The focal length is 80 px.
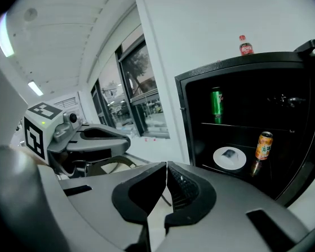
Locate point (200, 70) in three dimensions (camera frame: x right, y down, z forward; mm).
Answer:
(107, -141, 172)

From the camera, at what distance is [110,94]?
1897 mm

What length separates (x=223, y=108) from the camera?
0.280 metres

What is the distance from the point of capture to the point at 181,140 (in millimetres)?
779

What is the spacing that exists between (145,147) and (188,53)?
131.6 cm

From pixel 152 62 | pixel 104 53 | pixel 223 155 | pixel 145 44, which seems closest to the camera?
pixel 223 155

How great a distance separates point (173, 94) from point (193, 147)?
1.536 feet

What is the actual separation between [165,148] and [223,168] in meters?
0.845

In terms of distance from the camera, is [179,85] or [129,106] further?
[129,106]

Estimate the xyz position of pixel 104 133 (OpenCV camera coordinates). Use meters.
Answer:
(-0.101, 0.016, 0.153)

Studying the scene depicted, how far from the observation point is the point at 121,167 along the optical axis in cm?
143.6

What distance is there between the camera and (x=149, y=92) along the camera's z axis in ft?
3.815

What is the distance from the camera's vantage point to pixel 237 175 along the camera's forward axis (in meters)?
0.215

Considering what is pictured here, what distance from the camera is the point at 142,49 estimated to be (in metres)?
0.954

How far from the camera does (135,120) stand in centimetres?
157.1

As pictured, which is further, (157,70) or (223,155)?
(157,70)

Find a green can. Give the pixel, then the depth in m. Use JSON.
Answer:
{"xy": [217, 105], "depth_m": 0.282}

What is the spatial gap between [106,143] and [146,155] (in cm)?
141.4
